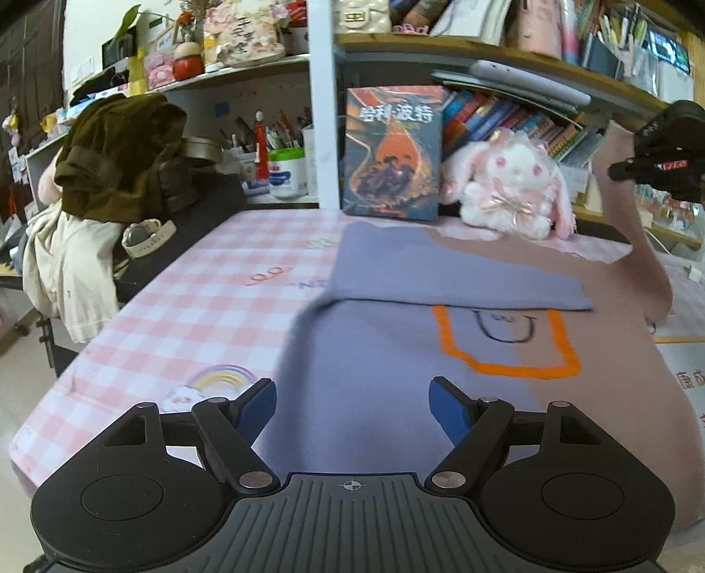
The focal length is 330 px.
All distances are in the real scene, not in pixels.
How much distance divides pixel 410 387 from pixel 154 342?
0.252m

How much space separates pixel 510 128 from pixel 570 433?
62.5cm

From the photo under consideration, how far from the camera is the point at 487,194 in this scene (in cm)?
47.8

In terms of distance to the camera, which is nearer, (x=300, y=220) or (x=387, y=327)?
(x=387, y=327)

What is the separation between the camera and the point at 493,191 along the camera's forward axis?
47.0 cm

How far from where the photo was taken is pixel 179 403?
0.753 feet

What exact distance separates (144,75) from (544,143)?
0.982 meters

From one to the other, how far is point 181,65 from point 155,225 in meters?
0.386

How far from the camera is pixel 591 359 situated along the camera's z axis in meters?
0.245

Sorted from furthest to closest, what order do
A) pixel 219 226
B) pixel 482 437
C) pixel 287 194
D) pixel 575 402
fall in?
pixel 287 194 → pixel 219 226 → pixel 575 402 → pixel 482 437

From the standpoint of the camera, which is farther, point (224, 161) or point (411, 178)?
point (224, 161)

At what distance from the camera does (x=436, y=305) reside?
323mm

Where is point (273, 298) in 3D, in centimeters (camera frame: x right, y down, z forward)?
(-8.7, -0.6, 35.2)

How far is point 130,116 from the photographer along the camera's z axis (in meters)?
0.390

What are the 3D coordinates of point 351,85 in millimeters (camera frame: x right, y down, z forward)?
(-5, -536, 679)

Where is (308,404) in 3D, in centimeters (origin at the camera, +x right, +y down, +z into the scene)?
(-3.2, 7.0, 22.4)

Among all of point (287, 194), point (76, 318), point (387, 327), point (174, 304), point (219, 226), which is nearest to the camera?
point (387, 327)

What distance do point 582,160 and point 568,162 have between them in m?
0.038

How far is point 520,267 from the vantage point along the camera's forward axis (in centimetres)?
38.4

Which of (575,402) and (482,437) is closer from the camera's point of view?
(482,437)

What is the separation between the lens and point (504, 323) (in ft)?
0.974

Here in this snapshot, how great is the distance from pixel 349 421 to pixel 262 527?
0.568 ft

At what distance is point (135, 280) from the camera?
38.7 cm
